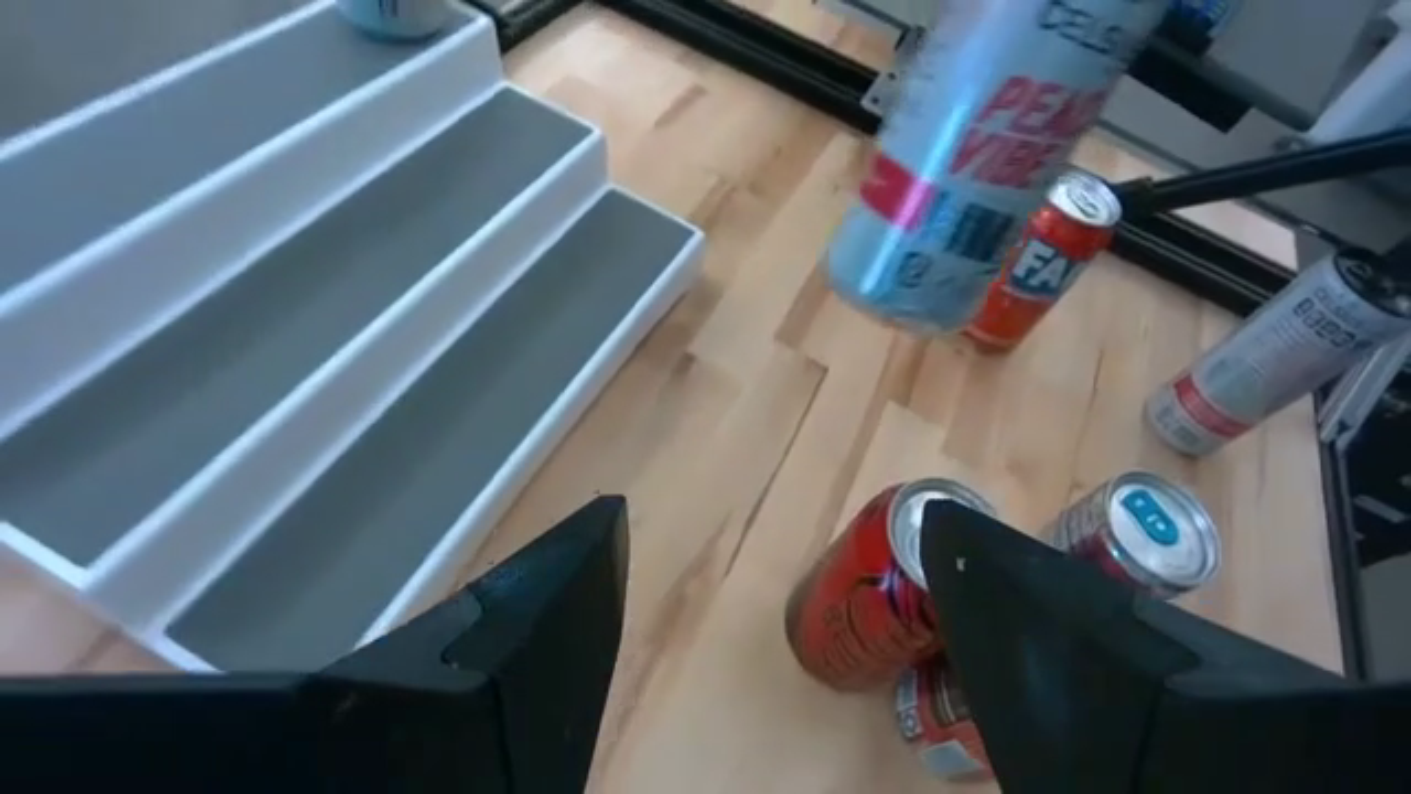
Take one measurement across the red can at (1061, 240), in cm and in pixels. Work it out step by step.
Real size ≈ 13.0 cm
Opposite edges: (986, 349), (1103, 181)
Size in pixels = √((1103 - 986)² + (349 - 181)²) = 205 px
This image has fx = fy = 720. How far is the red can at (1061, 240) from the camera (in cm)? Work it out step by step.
Distance from the camera = focal length × real size / size in pixels = 720 × 13.0 / 205 = 45.7 cm
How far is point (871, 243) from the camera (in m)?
0.229
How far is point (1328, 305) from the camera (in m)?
0.398
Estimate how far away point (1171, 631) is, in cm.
6.5
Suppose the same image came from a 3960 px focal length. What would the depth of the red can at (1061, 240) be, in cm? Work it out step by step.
Distance from the camera = focal length × real size / size in pixels = 3960 × 13.0 / 205 = 251.1 cm
